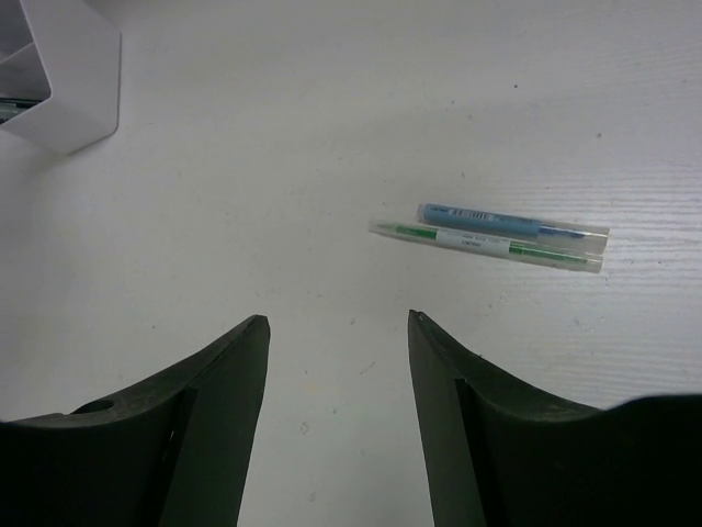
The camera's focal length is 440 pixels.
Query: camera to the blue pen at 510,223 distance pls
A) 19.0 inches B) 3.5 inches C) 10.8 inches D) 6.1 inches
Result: C) 10.8 inches
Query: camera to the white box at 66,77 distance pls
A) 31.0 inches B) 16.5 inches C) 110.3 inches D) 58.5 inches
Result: B) 16.5 inches
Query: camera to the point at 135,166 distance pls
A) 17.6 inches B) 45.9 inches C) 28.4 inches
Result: A) 17.6 inches
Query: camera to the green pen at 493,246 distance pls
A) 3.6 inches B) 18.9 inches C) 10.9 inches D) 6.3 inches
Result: C) 10.9 inches
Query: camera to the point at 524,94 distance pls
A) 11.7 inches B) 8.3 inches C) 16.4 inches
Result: A) 11.7 inches
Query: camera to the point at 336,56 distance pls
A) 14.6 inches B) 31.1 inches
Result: A) 14.6 inches
